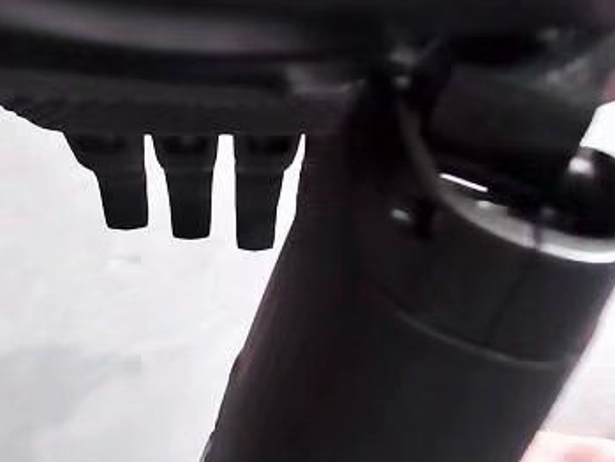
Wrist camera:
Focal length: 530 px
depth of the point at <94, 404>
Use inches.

18.0 inches.

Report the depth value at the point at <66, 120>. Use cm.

6.9 centimetres.

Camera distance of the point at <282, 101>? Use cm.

6.1 centimetres.

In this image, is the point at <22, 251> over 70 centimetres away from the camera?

No.

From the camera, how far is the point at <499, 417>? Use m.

0.065 metres.

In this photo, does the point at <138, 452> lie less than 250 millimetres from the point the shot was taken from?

No.

